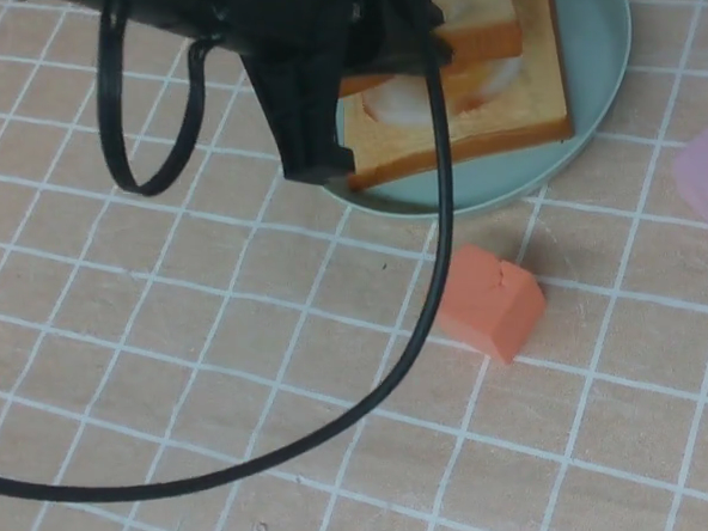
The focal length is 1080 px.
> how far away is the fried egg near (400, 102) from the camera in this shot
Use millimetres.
It's 514 mm away.
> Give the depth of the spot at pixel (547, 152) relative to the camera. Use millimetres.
The depth is 516 mm.
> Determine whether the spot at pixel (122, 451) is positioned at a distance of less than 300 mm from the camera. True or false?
false
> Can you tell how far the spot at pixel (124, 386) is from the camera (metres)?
It's about 0.556 m away.
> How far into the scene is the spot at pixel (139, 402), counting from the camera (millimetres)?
Close to 549 mm.
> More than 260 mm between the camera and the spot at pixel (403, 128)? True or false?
true
